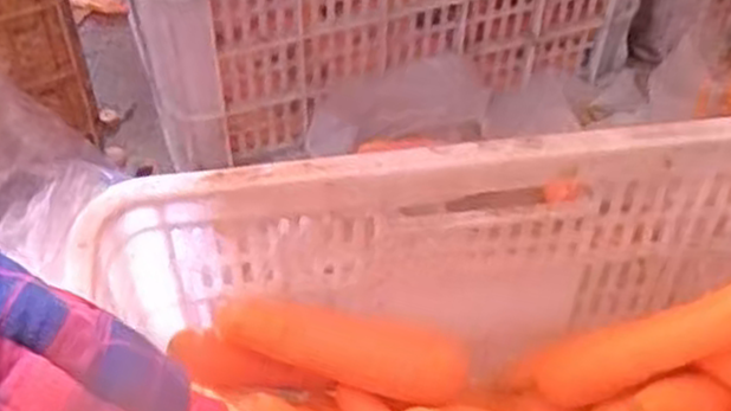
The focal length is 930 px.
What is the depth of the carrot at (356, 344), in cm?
66.8
